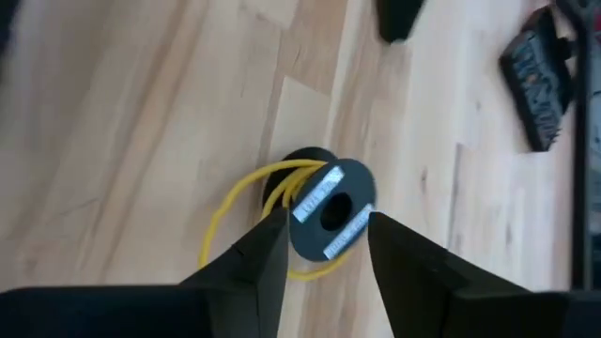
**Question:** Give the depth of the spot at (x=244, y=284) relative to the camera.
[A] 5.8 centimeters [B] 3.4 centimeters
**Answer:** A

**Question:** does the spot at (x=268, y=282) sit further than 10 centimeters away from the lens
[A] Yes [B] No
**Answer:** B

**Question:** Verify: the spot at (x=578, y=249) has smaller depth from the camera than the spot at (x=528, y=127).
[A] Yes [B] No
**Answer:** B

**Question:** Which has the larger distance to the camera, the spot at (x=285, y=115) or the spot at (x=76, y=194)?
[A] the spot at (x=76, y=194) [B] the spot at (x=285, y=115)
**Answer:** B

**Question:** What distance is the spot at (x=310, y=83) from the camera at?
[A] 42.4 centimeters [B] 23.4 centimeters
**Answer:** B

